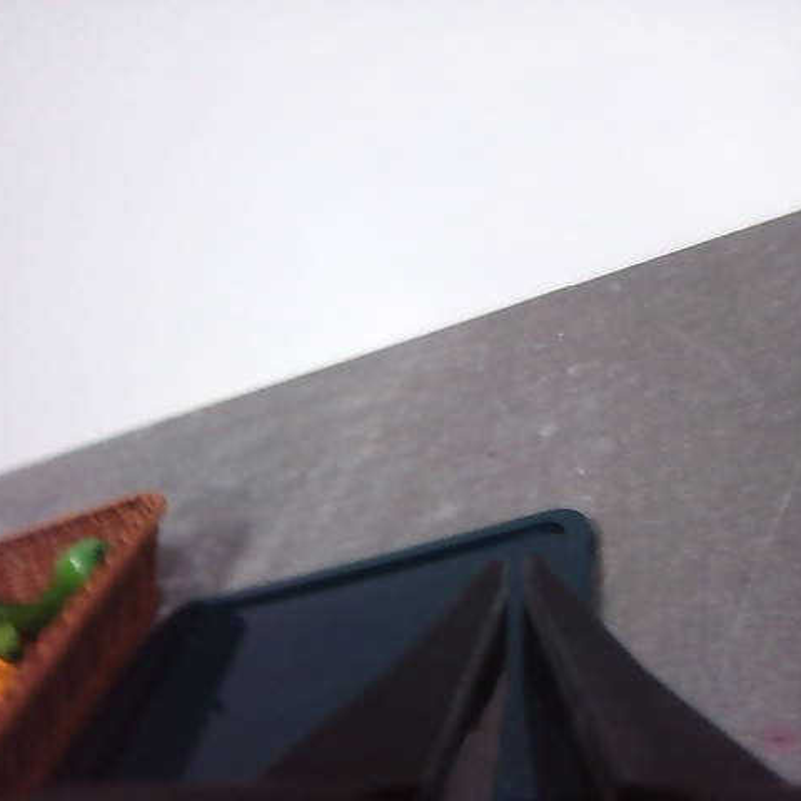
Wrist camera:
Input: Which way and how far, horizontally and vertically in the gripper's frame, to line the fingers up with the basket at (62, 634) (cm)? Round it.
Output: left by 22 / down by 17
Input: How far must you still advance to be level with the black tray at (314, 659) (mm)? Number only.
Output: 194
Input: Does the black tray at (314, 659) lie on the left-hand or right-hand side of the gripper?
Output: left
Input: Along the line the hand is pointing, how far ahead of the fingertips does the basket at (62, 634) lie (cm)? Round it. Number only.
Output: 20
